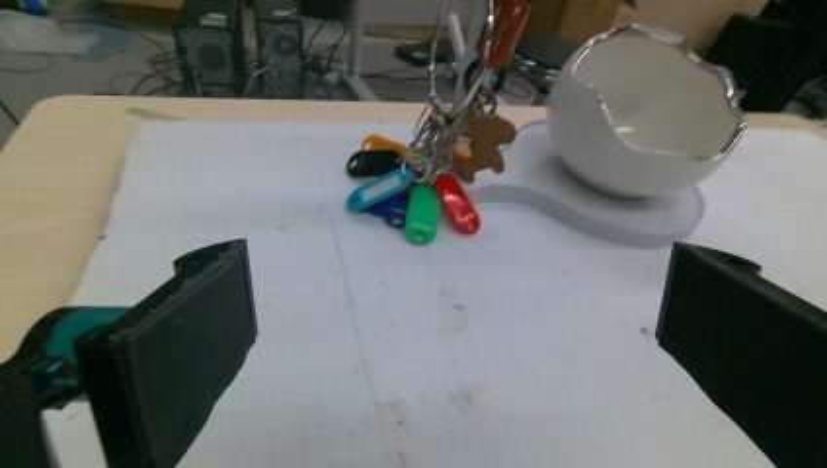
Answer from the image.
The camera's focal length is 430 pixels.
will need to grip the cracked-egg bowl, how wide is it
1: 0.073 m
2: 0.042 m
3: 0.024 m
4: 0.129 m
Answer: 4
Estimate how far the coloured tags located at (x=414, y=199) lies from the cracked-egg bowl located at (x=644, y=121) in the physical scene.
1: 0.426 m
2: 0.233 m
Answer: 2
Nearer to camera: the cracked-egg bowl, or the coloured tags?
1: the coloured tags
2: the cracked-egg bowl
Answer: 1
